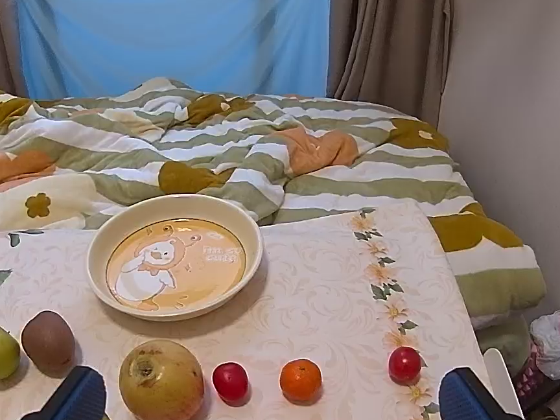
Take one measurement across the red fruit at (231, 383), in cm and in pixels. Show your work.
Actual size ≈ 3.5 cm
Endpoints: (223, 364), (238, 401)
Size in pixels = √((238 - 223)² + (401 - 364)²) = 40 px
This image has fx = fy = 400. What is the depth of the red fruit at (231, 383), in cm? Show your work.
Depth = focal length · actual size / size in pixels = 400 · 3.5 / 40 = 35.0 cm
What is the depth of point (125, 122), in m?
1.098
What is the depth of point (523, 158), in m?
0.891
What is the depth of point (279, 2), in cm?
133.8
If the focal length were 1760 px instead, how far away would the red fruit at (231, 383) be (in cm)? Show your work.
Depth = focal length · actual size / size in pixels = 1760 · 3.5 / 40 = 154.0 cm
